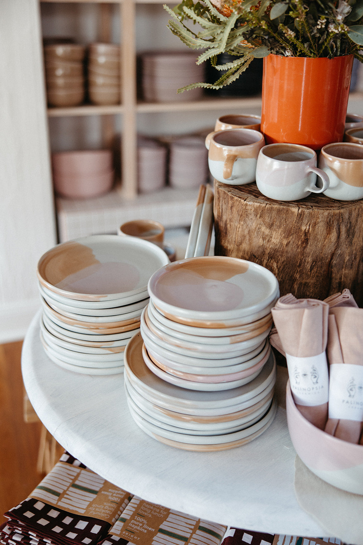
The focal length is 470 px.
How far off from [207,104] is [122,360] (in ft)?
5.71

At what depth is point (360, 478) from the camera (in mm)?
630

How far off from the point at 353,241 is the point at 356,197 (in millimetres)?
84

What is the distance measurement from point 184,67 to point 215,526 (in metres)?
1.87

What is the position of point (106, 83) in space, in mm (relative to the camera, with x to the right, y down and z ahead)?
(-338, -849, 2131)

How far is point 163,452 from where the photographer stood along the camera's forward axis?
0.74 m

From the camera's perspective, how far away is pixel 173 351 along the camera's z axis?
727mm

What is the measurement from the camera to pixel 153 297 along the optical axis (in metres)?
0.73

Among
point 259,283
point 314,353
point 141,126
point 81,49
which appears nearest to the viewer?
point 314,353

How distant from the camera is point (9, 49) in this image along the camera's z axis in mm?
1905

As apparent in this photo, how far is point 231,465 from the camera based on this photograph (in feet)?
2.35

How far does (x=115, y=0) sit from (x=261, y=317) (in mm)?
1772

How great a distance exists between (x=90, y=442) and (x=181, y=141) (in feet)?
6.65

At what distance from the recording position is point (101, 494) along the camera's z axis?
1.05 metres

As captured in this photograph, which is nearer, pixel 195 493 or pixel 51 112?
pixel 195 493

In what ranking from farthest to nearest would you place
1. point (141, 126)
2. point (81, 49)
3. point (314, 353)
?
point (141, 126), point (81, 49), point (314, 353)

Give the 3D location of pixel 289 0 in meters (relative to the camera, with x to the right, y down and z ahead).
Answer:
(0.16, -0.41, 0.71)

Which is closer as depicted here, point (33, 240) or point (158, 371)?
point (158, 371)

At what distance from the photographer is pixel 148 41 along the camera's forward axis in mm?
2465

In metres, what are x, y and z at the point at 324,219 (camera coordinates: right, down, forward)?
(0.25, -0.09, 0.84)

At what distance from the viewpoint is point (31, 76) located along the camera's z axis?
6.47 ft

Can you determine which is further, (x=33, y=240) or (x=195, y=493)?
(x=33, y=240)

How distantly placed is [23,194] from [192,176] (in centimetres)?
85
